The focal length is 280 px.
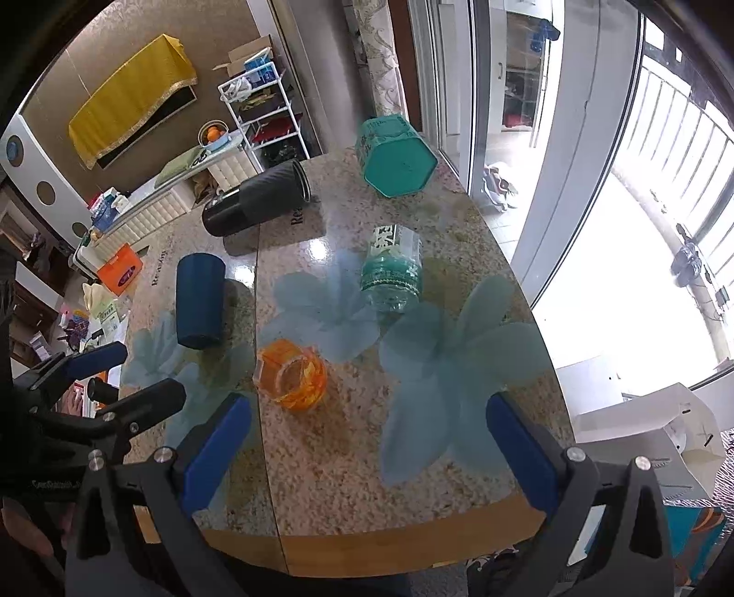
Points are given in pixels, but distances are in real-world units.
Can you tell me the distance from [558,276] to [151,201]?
7.570 feet

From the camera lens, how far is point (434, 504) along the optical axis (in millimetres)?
220

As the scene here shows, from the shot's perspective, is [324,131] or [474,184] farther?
[324,131]

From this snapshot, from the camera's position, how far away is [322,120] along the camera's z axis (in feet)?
4.362

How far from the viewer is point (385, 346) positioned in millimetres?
301

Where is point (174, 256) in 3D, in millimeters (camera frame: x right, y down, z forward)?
(-387, -112, 453)

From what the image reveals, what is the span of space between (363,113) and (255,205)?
141.5cm

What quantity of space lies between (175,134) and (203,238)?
5.860 ft

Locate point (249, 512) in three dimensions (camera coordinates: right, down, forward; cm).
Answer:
(-13.6, 22.5, 23.9)

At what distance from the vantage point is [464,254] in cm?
33.4

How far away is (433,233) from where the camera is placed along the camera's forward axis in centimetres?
35.6

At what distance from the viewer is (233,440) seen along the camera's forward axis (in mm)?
92

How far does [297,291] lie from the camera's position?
353 mm

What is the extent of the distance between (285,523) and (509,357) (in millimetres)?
300

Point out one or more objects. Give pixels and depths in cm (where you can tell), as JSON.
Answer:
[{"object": "small orange glass cup", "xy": [291, 374]}, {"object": "clear green-labelled cup", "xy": [390, 271]}, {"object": "teal hexagonal tin", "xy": [394, 156], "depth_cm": 33.5}, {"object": "dark blue cup", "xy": [199, 296], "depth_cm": 31.2}, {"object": "black tumbler", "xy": [257, 200], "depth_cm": 37.1}]

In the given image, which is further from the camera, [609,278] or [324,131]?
[324,131]

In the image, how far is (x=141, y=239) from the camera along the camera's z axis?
1.654 meters

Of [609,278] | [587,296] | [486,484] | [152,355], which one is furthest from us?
[587,296]
